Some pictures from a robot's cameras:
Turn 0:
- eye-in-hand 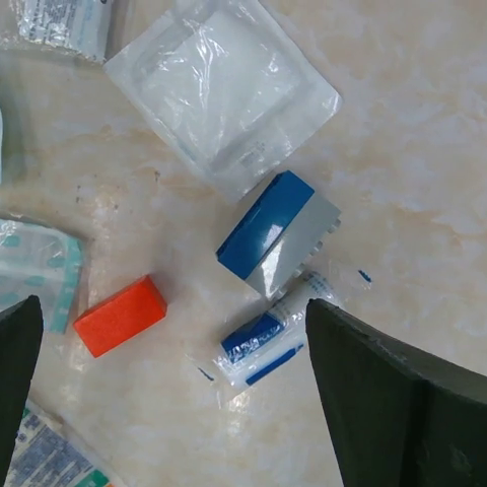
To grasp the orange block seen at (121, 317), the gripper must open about 27 mm.
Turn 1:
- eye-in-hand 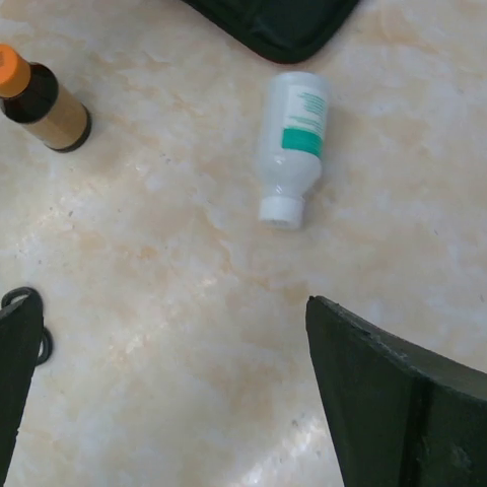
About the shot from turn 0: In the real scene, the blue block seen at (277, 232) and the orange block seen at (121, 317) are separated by 102 mm, point to point.
